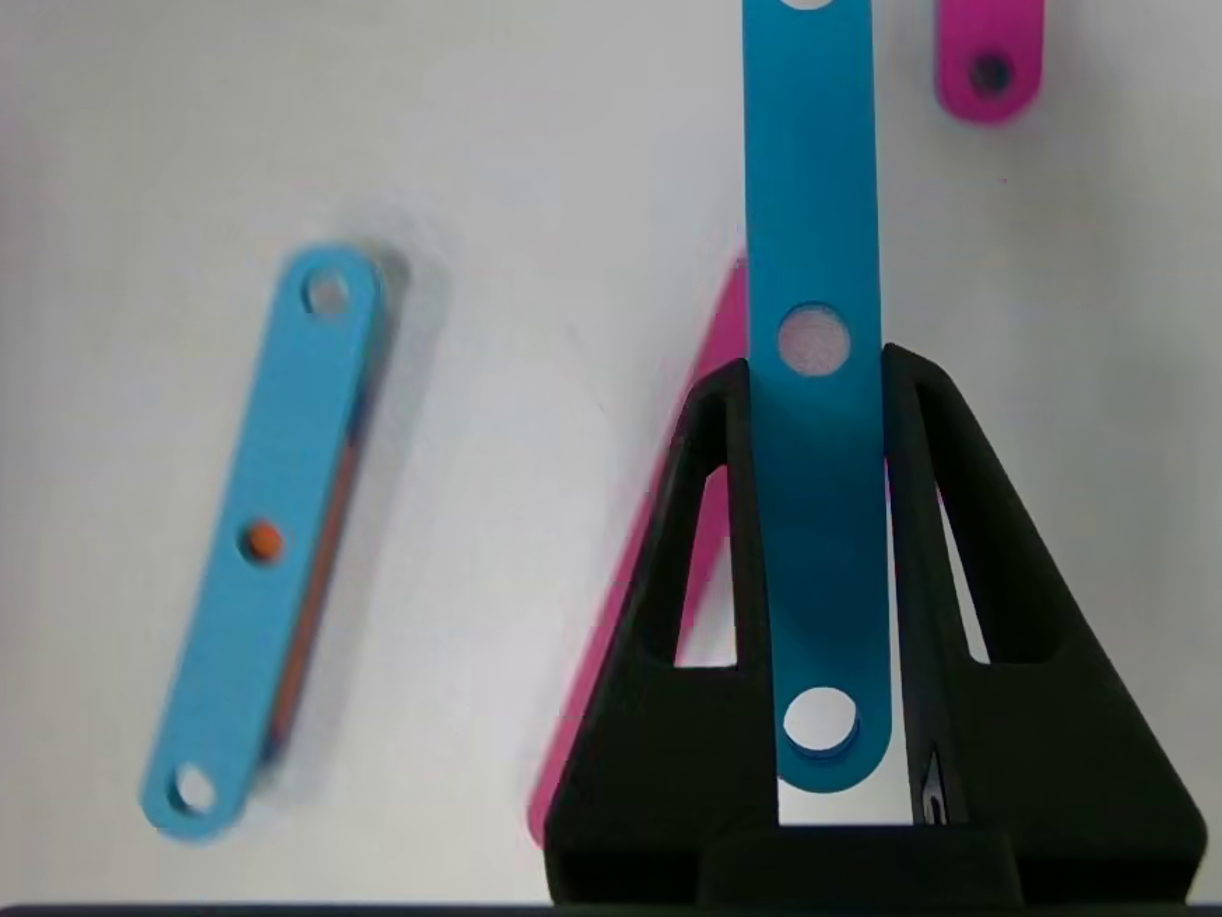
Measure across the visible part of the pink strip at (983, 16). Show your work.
Actual size ≈ 2.0 cm
Edge pixels: (938, 15), (1043, 18)
Apparent size = √((1043 - 938)² + (18 - 15)²) = 105 px
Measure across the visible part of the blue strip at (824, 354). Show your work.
Actual size ≈ 1.8 cm
Edge pixels: (749, 356), (878, 353)
Apparent size = √((878 - 749)² + (356 - 353)²) = 129 px
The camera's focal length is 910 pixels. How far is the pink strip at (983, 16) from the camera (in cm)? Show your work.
Distance from the camera = focal length · actual size / apparent size = 910 · 2.0 / 105 = 17.3 cm
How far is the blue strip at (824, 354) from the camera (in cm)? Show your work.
Distance from the camera = focal length · actual size / apparent size = 910 · 1.8 / 129 = 12.7 cm
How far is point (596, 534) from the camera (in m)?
0.185
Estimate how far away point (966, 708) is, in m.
0.082
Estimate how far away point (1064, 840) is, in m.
0.072
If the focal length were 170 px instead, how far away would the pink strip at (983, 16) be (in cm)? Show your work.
Distance from the camera = focal length · actual size / apparent size = 170 · 2.0 / 105 = 3.2 cm
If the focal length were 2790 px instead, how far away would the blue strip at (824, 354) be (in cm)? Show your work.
Distance from the camera = focal length · actual size / apparent size = 2790 · 1.8 / 129 = 38.9 cm
